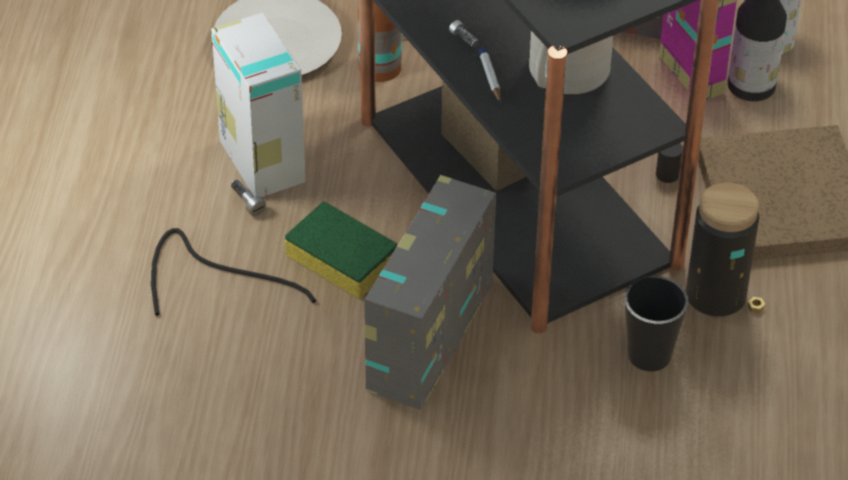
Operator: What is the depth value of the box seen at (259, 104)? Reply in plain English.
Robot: The estimated depth of the box seen at (259, 104) from the camera is 2.72 meters.
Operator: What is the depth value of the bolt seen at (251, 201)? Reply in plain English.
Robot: The estimated depth of the bolt seen at (251, 201) from the camera is 2.79 meters.
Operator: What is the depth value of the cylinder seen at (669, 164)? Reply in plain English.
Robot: The estimated depth of the cylinder seen at (669, 164) from the camera is 2.83 meters.
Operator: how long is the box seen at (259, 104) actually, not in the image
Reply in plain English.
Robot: The estimated length of the box seen at (259, 104) is 0.21 meters.
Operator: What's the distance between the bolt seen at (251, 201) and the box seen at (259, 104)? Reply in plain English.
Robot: Going straight from the bolt seen at (251, 201) to the box seen at (259, 104) covers 0.13 meters.
